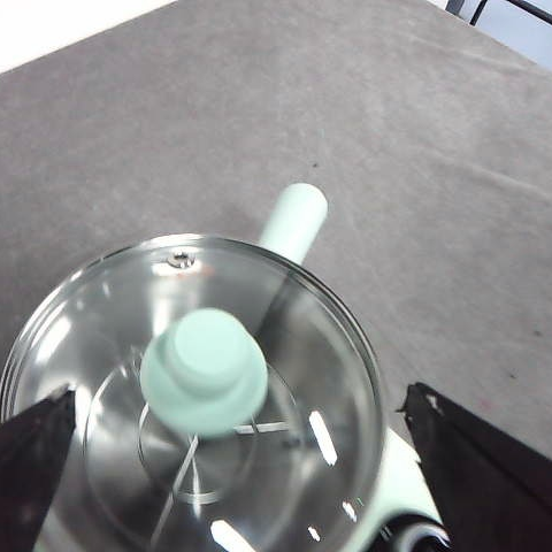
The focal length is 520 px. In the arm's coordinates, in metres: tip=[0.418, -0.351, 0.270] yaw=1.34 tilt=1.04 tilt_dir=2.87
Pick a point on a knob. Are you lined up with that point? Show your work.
Knob: at (204, 366)
Spot straight below the gripper: (224, 531)
Gap right in the image ≈ -0.011 m
Gap up in the image ≈ 0.037 m
Image right, in the arm's axes = (cos(yaw), sin(yaw)) = (cos(1.34), sin(1.34)) = (0.229, 0.973)
Image up, in the arm's axes = (-sin(yaw), cos(yaw)) = (-0.973, 0.229)
Move = gap right × image right + gap up × image up = -0.011 × (0.229, 0.973) + 0.037 × (-0.973, 0.229) = (-0.039, -0.002) m
Goal = tip + move = (0.418, -0.351) + (-0.039, -0.002) = (0.379, -0.353) m
Distance to move = √((-0.039)² + (-0.002)²) = 0.039 m
Lined up (within 0.02 m)? 0.039 ≥ 0.02, so no
